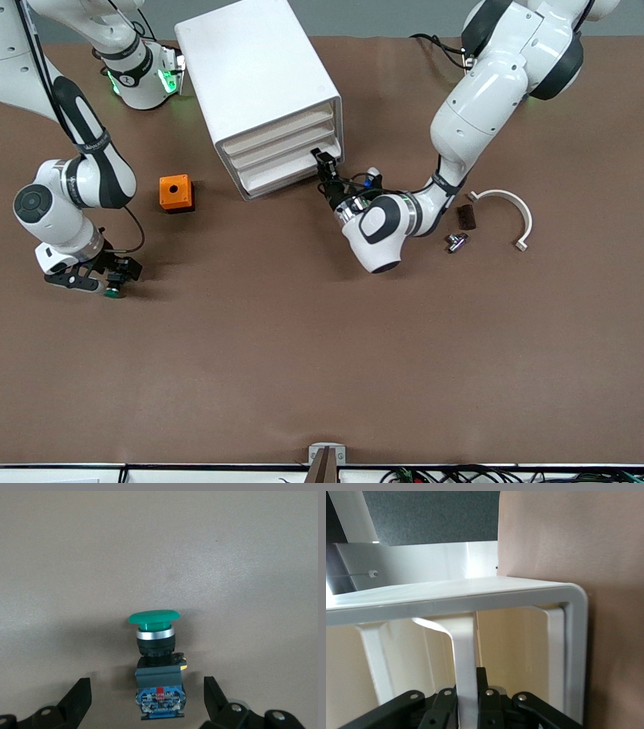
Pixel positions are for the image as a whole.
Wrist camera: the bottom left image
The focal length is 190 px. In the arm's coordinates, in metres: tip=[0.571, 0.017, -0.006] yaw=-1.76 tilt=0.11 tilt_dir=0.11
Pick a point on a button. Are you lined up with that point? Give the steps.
Button: at (154, 654)
Going straight down, the gripper lands at: (147, 680)
Error right in the image ≈ 0.008 m
Error up in the image ≈ 0.029 m
Image right, in the arm's axes = (cos(yaw), sin(yaw)) = (cos(-1.76), sin(-1.76)) = (-0.188, -0.982)
Image up, in the arm's axes = (-sin(yaw), cos(yaw)) = (0.982, -0.188)
Move = error right · image right + error up · image up = 0.008 · (-0.188, -0.982) + 0.029 · (0.982, -0.188) = (0.027, -0.013) m
Target = tip + move = (0.571, 0.017) + (0.027, -0.013) = (0.598, 0.004) m
Distance to move = √(0.027² + (-0.013)²) = 0.030 m
Lined up (within 0.02 m)? 0.030 ≥ 0.02, so no
